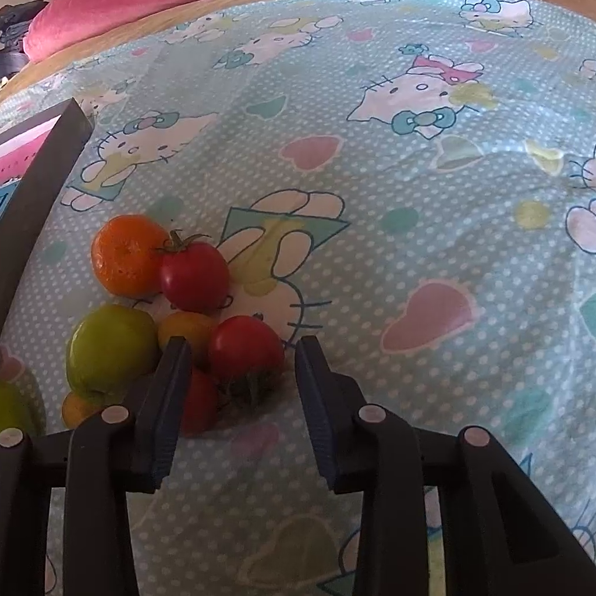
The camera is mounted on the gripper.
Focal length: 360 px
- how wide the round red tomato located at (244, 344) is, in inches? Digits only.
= 1.0
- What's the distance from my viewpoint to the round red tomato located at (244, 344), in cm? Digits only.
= 11.9
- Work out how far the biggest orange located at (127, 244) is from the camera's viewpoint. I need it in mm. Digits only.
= 156
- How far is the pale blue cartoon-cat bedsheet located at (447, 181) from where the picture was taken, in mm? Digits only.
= 150
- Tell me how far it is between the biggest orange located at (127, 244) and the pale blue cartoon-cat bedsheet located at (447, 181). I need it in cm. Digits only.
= 15.4
